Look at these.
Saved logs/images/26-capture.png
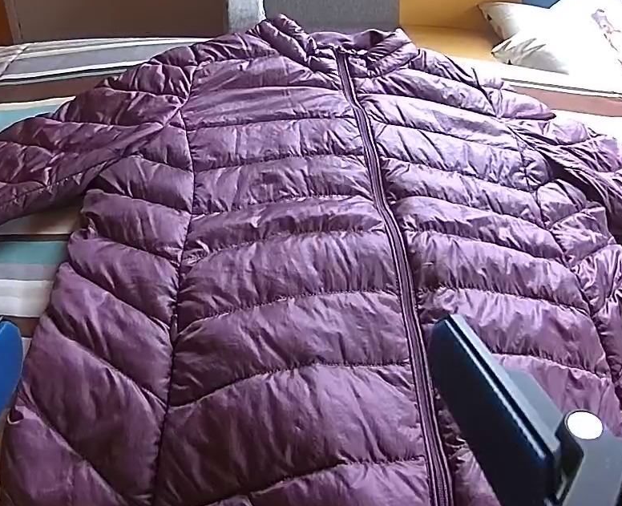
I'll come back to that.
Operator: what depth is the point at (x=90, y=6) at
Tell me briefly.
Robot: 1.357 m or so.
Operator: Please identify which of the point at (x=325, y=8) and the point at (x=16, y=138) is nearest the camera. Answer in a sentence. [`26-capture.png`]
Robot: The nearer one is the point at (x=16, y=138).
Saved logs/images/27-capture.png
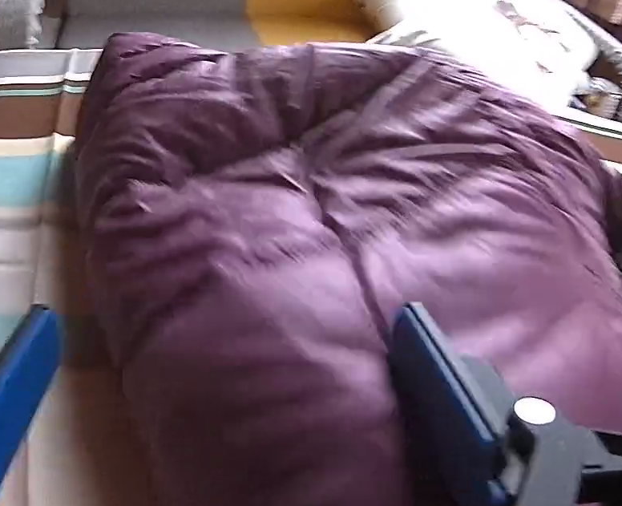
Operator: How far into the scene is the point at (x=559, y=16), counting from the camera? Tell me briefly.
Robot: Looks like 0.838 m.
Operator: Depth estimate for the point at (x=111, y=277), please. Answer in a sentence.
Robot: Its depth is about 0.131 m.
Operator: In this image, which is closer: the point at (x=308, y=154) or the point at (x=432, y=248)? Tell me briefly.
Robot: The point at (x=432, y=248).
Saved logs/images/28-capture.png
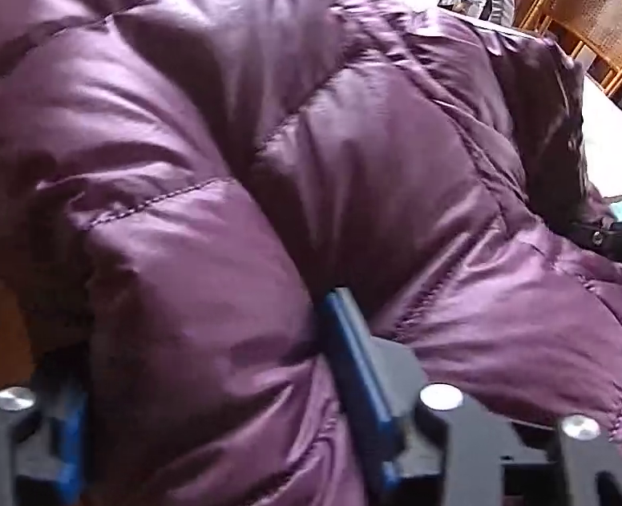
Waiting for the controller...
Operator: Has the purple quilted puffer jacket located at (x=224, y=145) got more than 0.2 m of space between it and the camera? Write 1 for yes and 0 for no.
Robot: 0
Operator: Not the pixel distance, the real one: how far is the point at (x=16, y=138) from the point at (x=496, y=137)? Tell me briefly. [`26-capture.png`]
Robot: Roughly 0.457 m.
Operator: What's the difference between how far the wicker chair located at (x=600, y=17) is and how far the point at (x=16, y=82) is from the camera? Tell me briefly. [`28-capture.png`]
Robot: About 1.224 m.
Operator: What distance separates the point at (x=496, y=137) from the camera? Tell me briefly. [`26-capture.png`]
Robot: About 0.444 m.
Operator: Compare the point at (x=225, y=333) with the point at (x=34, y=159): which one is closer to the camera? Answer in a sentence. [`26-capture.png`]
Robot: The point at (x=225, y=333) is closer to the camera.
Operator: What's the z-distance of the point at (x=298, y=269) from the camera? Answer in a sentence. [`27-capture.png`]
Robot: The point at (x=298, y=269) sits about 0.123 m away.
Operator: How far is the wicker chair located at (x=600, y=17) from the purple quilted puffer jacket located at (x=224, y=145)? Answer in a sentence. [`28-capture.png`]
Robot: It's about 1.737 m.
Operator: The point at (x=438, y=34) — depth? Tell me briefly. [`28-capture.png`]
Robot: 0.165 m, roughly.
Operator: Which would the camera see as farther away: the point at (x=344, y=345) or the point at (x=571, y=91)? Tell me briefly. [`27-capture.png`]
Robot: Looks like the point at (x=571, y=91).
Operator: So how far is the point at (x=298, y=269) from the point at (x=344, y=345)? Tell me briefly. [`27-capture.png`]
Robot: Looks like 0.024 m.
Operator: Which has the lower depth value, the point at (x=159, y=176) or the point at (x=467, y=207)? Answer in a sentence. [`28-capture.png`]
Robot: The point at (x=159, y=176) is closer to the camera.
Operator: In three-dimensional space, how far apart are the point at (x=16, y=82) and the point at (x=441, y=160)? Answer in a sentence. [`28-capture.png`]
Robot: It's about 0.119 m.
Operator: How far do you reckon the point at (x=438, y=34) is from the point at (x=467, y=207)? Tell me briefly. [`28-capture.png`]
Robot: roughly 0.068 m
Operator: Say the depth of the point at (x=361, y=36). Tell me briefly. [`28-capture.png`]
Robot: Roughly 0.150 m from the viewpoint.
